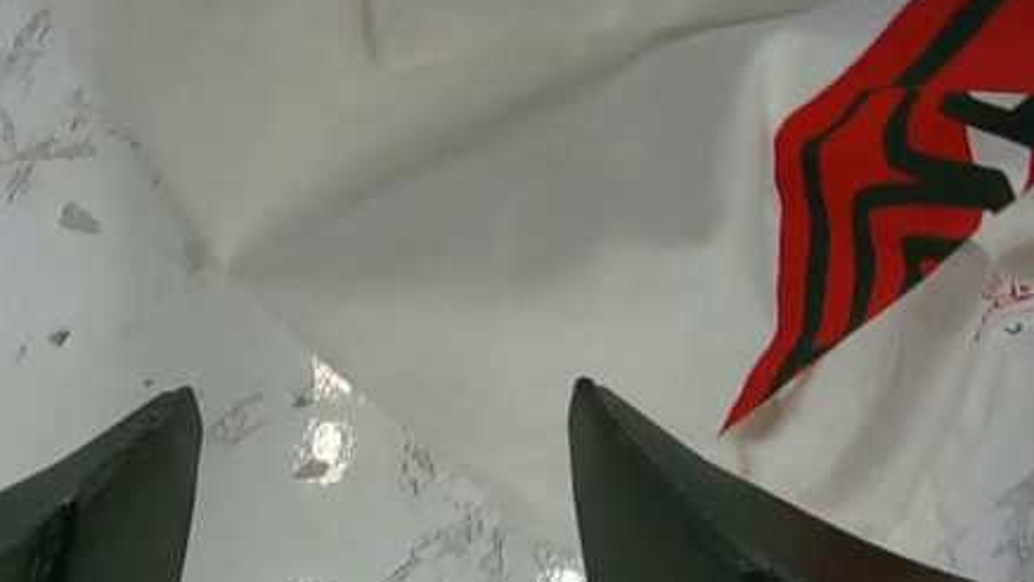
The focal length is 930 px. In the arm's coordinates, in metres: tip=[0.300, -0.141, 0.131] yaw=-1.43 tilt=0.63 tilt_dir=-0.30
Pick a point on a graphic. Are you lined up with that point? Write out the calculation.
Graphic: at (1009, 55)
Going straight down, the gripper lands at: (259, 236)
Offset right in the picture ≈ 0.176 m
Offset up in the picture ≈ 0.049 m
Picture right, in the arm's axes = (cos(yaw), sin(yaw)) = (cos(-1.43), sin(-1.43)) = (0.140, -0.990)
Picture up, in the arm's axes = (-sin(yaw), cos(yaw)) = (0.990, 0.140)
Move = offset right × picture right + offset up × picture up = 0.176 × (0.140, -0.990) + 0.049 × (0.990, 0.140) = (0.073, -0.167) m
Goal = tip + move = (0.300, -0.141) + (0.073, -0.167) = (0.373, -0.308) m
Length of the move = √(0.073² + (-0.167)²) = 0.182 m
Lined up (within 0.02 m)? 0.182 ≥ 0.02, so no
